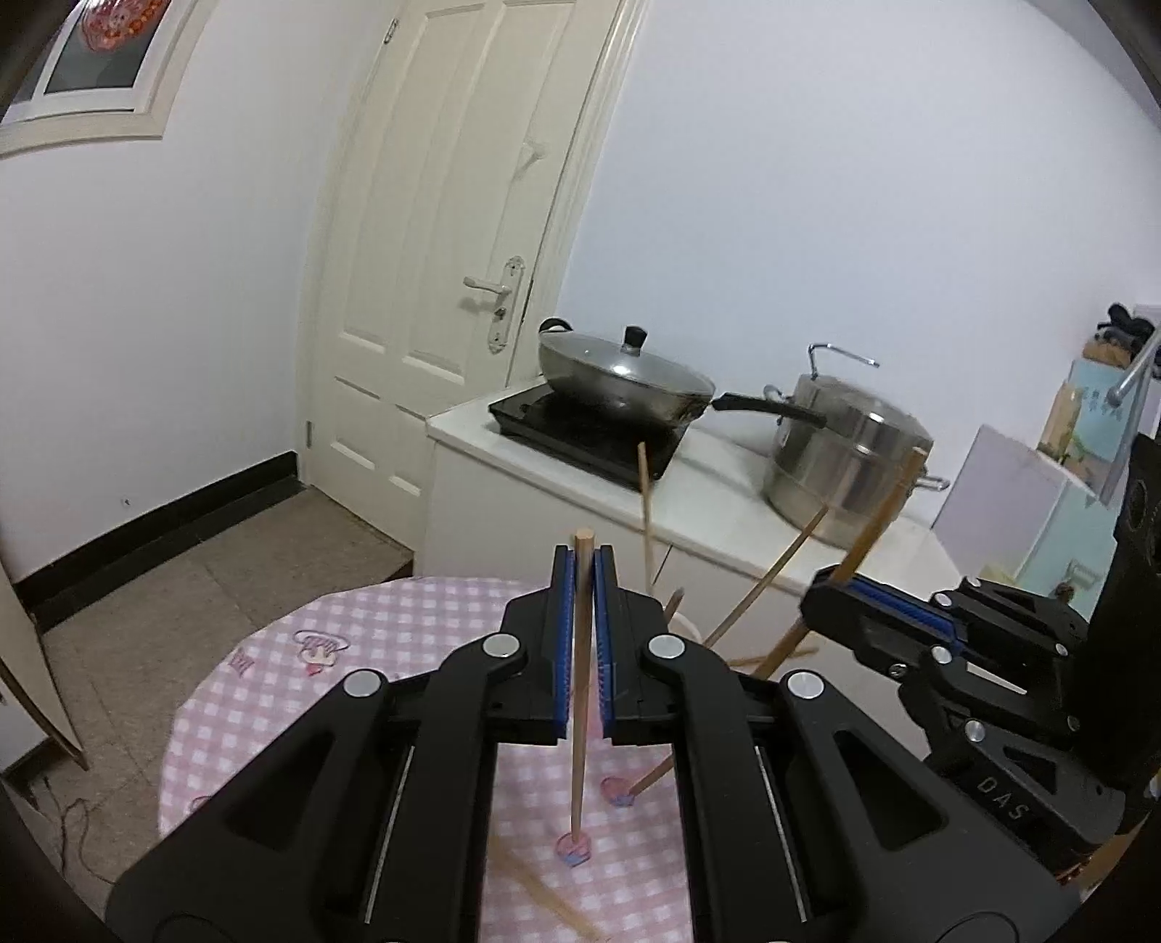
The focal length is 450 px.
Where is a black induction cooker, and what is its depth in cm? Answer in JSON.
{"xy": [581, 428], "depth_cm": 69.8}
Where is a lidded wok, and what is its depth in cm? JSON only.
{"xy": [624, 378], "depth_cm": 63.6}
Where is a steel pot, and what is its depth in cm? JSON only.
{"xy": [850, 463], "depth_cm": 59.4}
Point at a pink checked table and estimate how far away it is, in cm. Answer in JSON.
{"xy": [376, 639], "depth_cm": 36.1}
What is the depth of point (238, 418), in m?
1.254
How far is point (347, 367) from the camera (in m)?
1.355
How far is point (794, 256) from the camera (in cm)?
83.2
